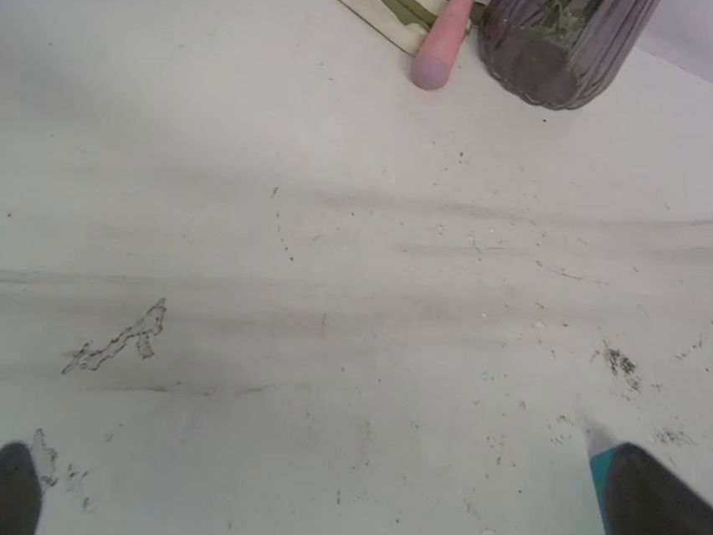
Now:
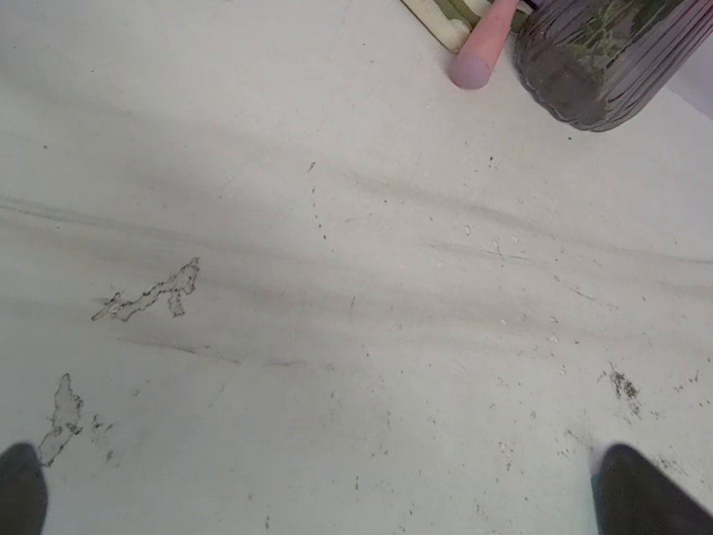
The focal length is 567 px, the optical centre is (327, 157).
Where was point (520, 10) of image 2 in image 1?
[478, 2]
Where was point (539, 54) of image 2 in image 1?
[501, 43]
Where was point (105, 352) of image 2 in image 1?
[77, 402]
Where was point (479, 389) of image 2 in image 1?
[463, 387]
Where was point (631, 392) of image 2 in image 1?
[628, 367]
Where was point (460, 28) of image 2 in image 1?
[417, 30]
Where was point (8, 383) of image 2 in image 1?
out of view
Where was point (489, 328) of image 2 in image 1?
[469, 324]
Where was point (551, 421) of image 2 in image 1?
[543, 408]
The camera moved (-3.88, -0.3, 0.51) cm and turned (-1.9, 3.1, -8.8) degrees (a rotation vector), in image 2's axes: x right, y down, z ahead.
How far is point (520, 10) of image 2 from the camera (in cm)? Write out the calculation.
Match in image 1: (478, 2)
Lens distortion: small, but non-square pixels can throw off triangulation
Depth ≈ 44.0 cm
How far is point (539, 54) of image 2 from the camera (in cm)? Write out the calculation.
Match in image 1: (501, 43)
Lens distortion: small, but non-square pixels can throw off triangulation
Depth ≈ 41.4 cm
